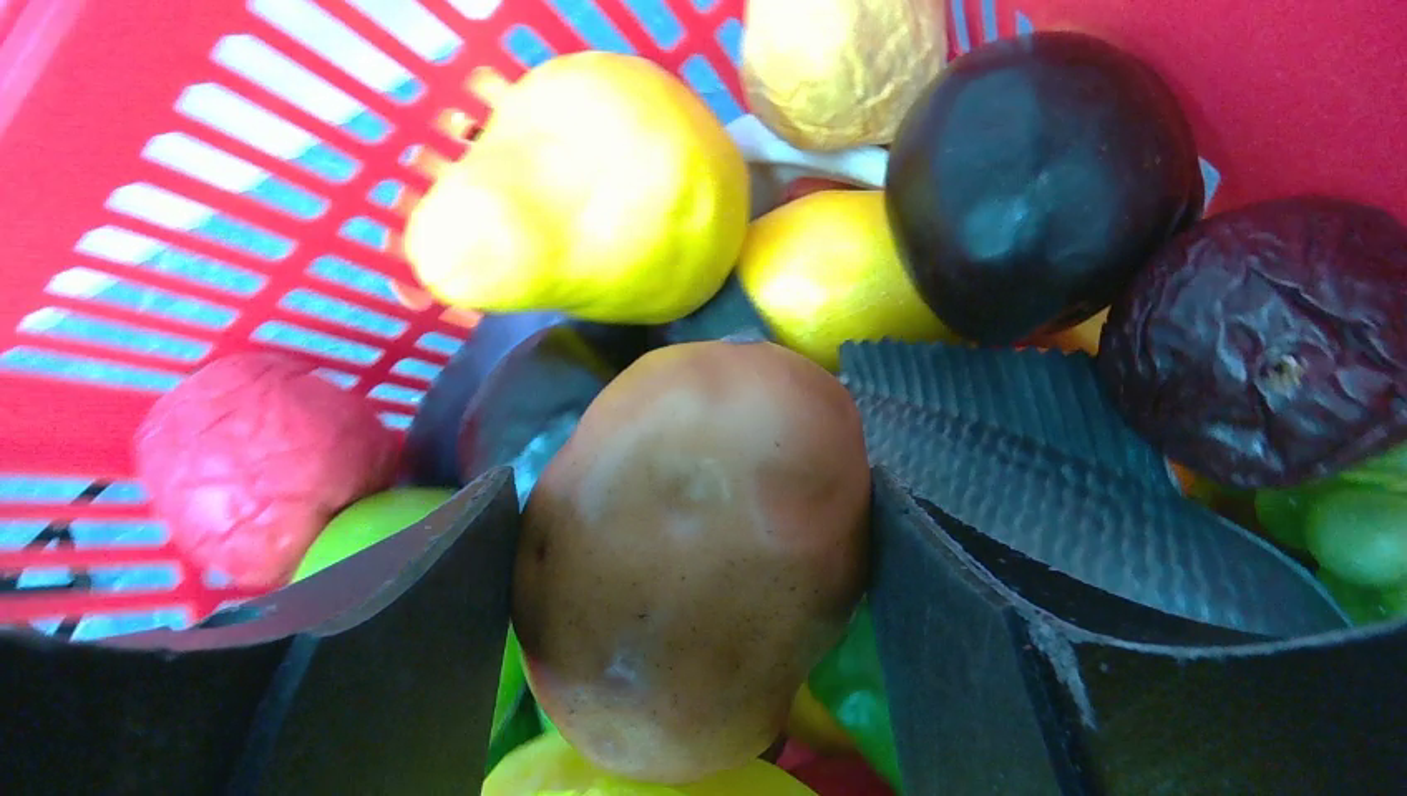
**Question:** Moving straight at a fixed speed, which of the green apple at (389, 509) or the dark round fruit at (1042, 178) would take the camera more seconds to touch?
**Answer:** the green apple

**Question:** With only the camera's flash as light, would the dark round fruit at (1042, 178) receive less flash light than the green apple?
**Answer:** no

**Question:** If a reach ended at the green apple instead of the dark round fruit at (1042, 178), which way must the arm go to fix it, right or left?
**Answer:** right

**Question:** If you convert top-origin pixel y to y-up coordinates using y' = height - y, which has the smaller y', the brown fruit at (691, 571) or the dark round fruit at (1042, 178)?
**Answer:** the brown fruit

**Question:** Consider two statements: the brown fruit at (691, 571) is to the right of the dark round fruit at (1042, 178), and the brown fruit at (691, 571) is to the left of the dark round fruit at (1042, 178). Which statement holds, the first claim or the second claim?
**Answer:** the second claim

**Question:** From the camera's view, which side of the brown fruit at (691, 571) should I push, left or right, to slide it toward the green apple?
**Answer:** right

